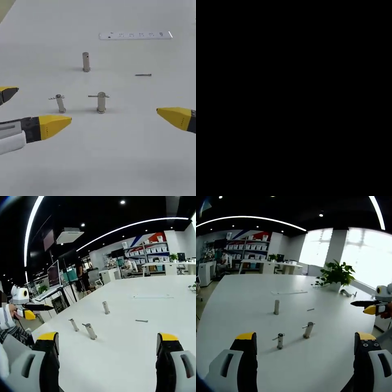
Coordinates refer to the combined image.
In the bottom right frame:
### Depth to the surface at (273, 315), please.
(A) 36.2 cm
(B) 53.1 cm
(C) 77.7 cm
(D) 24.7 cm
(A) 36.2 cm

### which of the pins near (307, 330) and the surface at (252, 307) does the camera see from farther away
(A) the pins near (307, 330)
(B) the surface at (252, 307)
(B) the surface at (252, 307)

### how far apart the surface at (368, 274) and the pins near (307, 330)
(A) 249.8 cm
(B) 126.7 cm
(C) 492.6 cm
(A) 249.8 cm

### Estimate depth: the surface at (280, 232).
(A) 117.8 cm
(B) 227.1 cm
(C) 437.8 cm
(C) 437.8 cm

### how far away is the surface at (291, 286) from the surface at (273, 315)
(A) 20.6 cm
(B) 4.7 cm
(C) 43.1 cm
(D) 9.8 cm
(C) 43.1 cm

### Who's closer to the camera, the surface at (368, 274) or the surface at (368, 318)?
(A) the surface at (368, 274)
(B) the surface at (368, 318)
(B) the surface at (368, 318)

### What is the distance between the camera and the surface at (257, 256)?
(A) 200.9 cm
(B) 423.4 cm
(B) 423.4 cm

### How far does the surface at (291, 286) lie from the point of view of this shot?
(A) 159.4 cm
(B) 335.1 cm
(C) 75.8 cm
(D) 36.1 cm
(C) 75.8 cm

